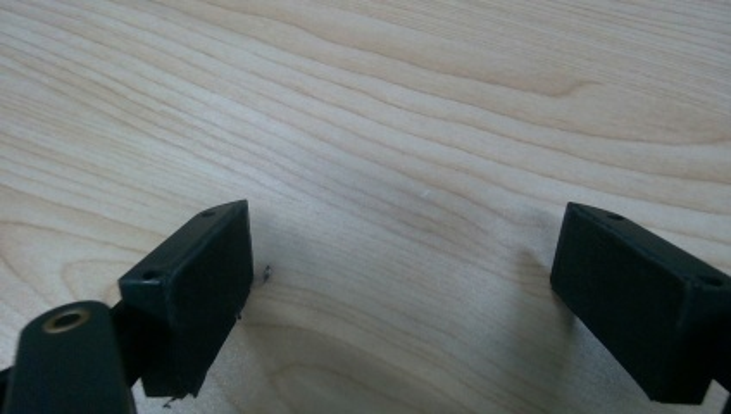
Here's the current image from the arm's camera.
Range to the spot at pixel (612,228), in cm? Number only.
7.4
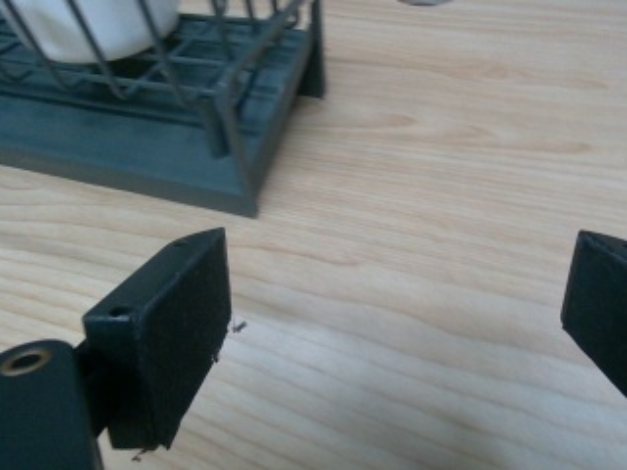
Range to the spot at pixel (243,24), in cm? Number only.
20.7
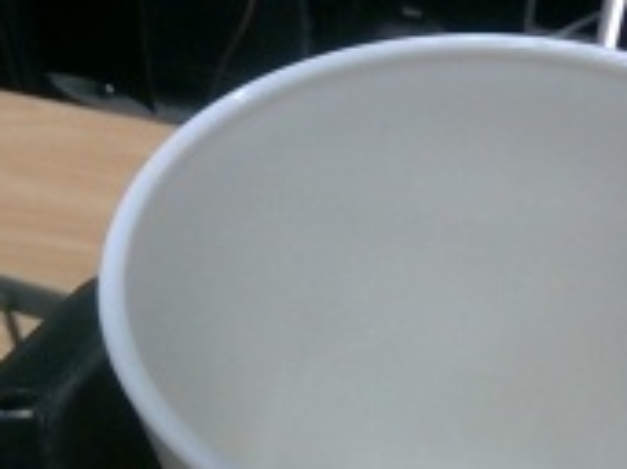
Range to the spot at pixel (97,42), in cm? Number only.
147.1
